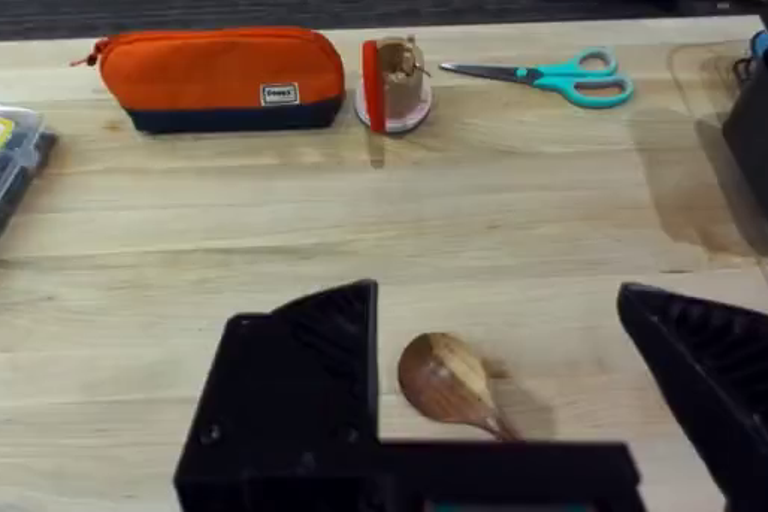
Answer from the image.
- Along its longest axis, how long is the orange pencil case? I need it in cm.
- Approximately 23.2 centimeters
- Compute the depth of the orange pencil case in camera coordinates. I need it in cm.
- Approximately 51.7 centimeters
